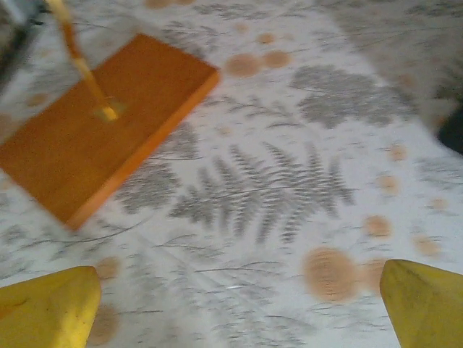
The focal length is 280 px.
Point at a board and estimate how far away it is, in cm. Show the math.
Position in the image: (94, 127)
Endpoints: (31, 195), (173, 48)
Span in the image = √((173 - 31)² + (195 - 48)²) = 204 px
Actual span ≈ 20.8 cm
Depth = focal length · actual span / span in the image = 280 · 20.8 / 204 = 28.5 cm
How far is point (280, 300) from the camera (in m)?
0.21
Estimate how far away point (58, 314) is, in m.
0.07
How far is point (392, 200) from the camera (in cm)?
24.0
